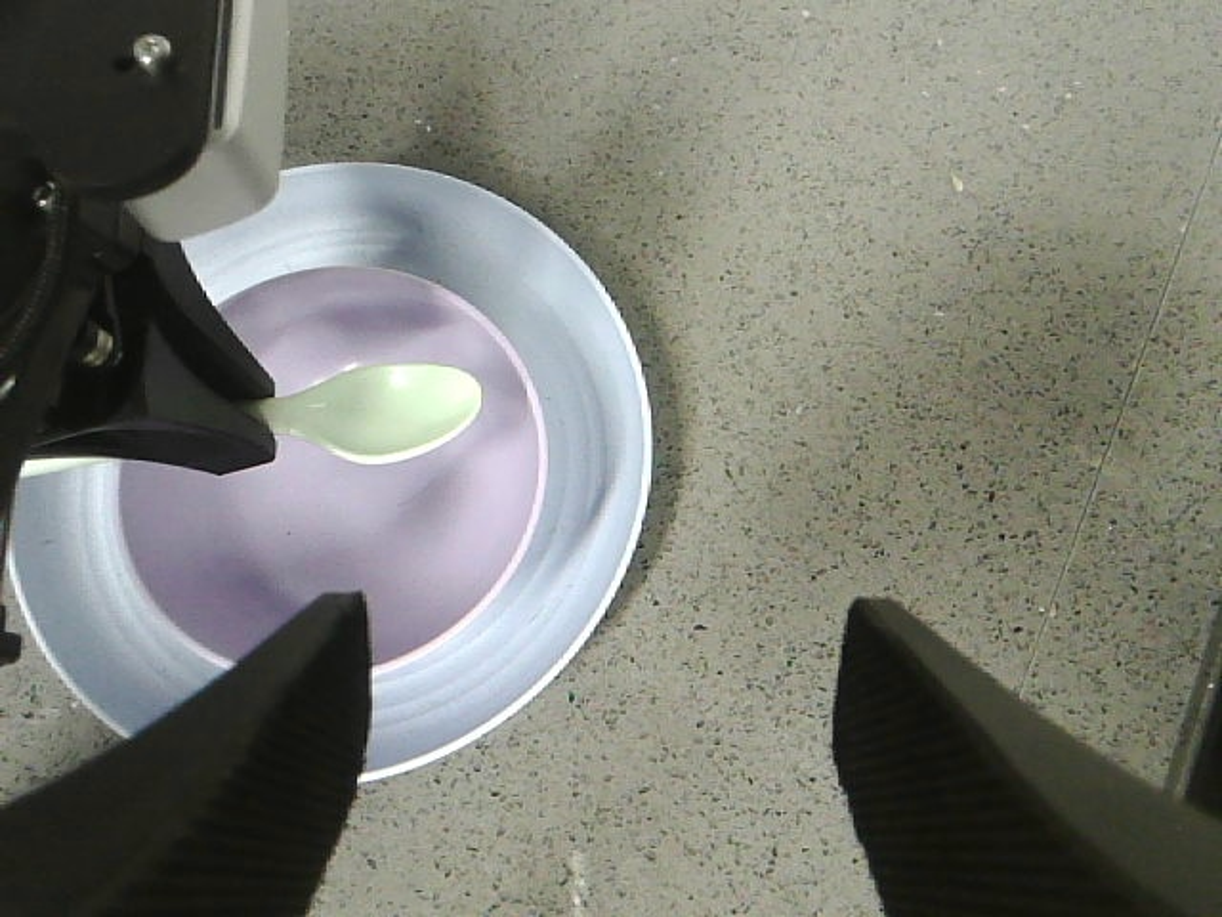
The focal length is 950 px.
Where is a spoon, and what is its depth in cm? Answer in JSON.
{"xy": [375, 415], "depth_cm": 27.7}
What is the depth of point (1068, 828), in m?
0.070
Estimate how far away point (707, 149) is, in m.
0.411
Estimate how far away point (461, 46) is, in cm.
43.1
